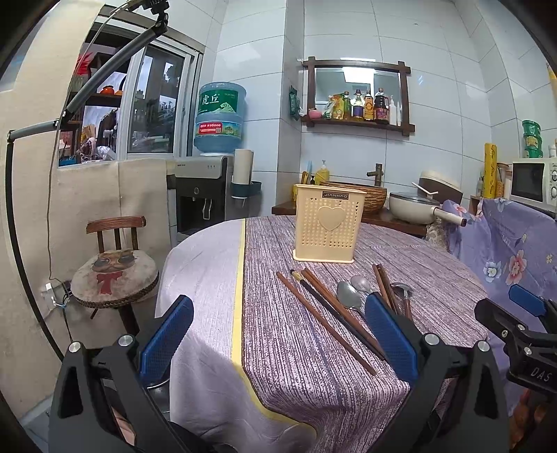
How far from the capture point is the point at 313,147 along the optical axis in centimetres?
138.1

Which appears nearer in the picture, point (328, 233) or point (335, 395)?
point (335, 395)

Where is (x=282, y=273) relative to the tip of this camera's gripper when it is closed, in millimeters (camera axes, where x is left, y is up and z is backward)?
(-6, -37, -256)

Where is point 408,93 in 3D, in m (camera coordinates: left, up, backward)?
(-0.864, 0.942, -1.005)

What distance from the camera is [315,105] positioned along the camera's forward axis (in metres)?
1.299

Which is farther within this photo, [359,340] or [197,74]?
[197,74]

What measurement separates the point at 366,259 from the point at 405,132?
1.132m

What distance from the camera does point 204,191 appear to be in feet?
3.181

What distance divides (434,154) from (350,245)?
1233 mm

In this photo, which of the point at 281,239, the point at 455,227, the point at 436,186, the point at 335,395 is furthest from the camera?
the point at 436,186

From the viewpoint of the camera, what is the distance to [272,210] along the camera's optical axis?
3.651ft

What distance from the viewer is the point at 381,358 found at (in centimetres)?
18.6

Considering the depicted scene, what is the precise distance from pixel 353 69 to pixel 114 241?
1747mm

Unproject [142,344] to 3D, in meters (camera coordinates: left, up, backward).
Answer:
(0.053, -0.043, -0.062)

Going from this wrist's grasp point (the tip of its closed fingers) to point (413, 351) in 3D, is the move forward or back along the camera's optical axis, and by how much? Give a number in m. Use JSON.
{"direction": "back", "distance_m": 0.071}

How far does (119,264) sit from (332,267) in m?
0.647

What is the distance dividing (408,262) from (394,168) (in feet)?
3.336

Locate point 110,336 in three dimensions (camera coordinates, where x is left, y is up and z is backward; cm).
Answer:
(74.0, -44.7, -63.4)

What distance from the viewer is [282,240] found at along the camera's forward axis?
1.846 ft

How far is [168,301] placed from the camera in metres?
0.277

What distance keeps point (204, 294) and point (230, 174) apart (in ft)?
2.538

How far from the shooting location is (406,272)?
401 millimetres

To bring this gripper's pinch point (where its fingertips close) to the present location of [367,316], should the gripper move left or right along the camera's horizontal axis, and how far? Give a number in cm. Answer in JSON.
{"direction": "right", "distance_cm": 4.9}

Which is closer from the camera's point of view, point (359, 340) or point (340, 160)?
point (359, 340)

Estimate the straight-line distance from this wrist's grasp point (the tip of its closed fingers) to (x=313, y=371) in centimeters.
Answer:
11.6

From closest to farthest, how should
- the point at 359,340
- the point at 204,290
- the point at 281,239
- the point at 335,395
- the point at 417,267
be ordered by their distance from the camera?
1. the point at 335,395
2. the point at 359,340
3. the point at 204,290
4. the point at 417,267
5. the point at 281,239

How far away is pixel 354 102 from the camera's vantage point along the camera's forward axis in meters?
1.134
